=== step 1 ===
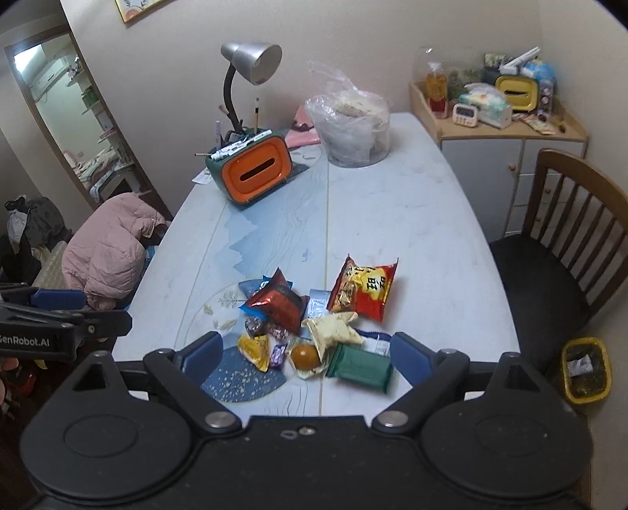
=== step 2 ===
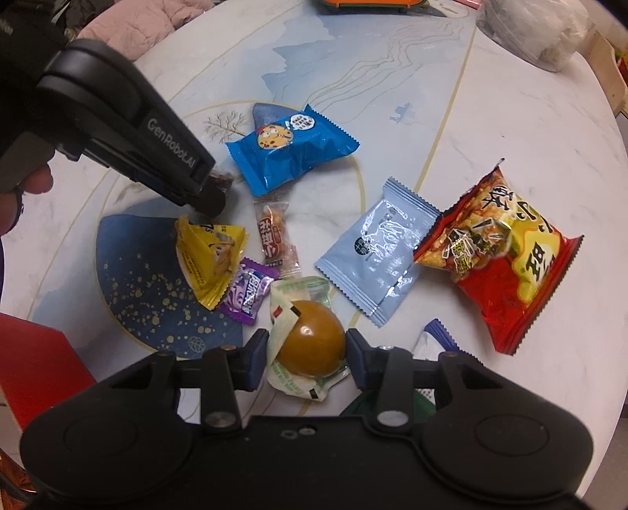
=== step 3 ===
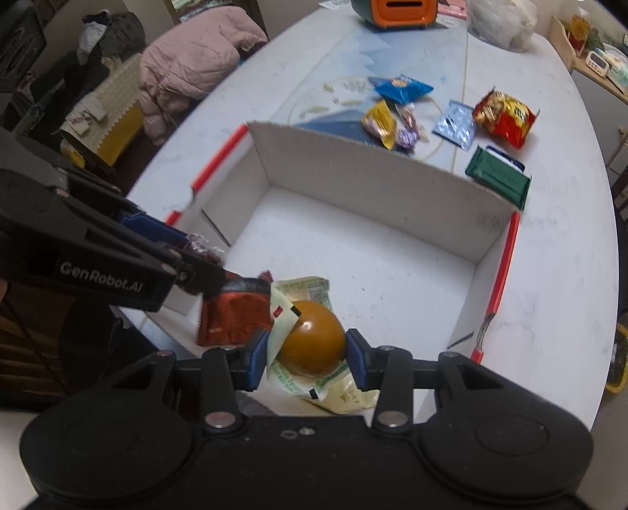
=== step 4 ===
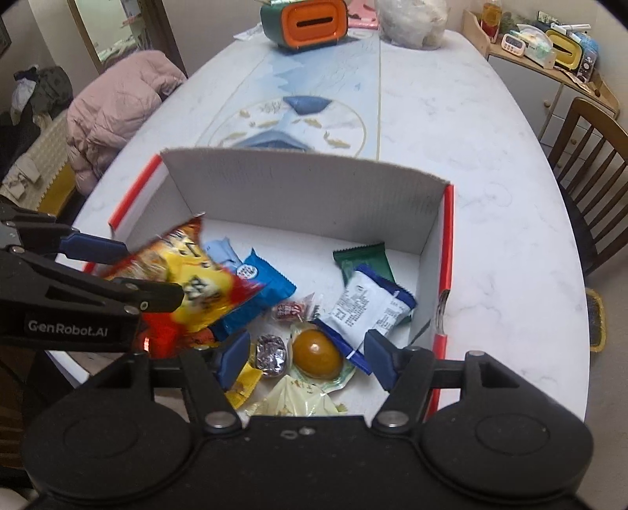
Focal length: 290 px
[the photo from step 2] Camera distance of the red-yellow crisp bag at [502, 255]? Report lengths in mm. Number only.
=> 138
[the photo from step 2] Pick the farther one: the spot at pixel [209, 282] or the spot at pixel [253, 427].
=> spot at pixel [209, 282]
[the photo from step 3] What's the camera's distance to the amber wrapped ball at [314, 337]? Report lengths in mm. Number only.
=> 130
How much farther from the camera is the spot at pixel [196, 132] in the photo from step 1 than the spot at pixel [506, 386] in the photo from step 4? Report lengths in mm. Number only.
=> 1023
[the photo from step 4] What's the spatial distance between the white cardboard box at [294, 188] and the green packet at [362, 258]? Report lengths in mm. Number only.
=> 95
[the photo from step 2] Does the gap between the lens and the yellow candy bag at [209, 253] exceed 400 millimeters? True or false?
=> false
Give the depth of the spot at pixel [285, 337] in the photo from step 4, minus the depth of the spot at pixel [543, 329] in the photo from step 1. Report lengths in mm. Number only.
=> -354
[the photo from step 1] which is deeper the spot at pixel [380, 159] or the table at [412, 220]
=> spot at pixel [380, 159]
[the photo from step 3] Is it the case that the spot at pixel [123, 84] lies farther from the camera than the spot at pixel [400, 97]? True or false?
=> true
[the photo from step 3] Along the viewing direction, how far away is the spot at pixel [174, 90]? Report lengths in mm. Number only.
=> 884
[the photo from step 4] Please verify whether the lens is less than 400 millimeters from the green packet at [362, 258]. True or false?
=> true
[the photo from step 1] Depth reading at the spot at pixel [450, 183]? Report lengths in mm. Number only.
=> 610
